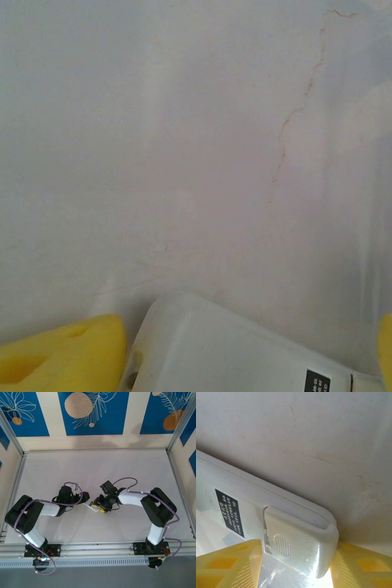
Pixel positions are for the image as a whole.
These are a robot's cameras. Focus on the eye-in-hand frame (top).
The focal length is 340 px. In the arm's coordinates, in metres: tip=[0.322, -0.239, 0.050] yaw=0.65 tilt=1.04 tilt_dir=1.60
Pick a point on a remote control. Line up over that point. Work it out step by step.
Remote control: pixel (236, 366)
Going straight down, the gripper lands at: (213, 331)
Gap right in the image ≈ 0.009 m
Gap up in the image ≈ -0.010 m
Image right, in the arm's axes = (cos(yaw), sin(yaw)) = (cos(0.65), sin(0.65)) = (0.796, 0.605)
Image up, in the arm's axes = (-sin(yaw), cos(yaw)) = (-0.605, 0.796)
Move = gap right × image right + gap up × image up = 0.009 × (0.796, 0.605) + (-0.010) × (-0.605, 0.796) = (0.013, -0.003) m
Goal = tip + move = (0.322, -0.239) + (0.013, -0.003) = (0.335, -0.242) m
Distance to move = √(0.013² + (-0.003)²) = 0.013 m
Lined up before the move (within 0.02 m)? 0.013 < 0.02, so yes
